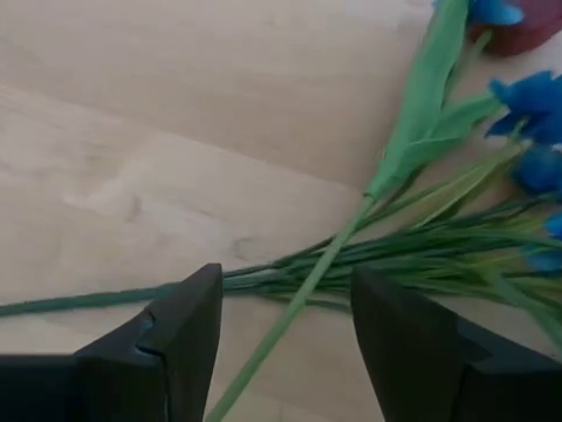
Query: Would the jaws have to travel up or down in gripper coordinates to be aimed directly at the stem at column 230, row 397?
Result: down
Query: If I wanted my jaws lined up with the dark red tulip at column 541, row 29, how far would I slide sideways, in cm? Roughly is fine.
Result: 13 centimeters right
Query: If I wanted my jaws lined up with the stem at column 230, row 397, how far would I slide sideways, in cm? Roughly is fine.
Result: 2 centimeters left
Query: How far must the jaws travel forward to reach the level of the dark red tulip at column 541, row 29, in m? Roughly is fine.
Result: 0.10 meters
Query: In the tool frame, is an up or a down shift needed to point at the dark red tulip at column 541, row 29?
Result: up
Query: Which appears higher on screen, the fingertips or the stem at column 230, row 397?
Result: the fingertips
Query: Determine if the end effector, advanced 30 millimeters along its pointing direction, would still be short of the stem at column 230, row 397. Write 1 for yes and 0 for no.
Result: 0
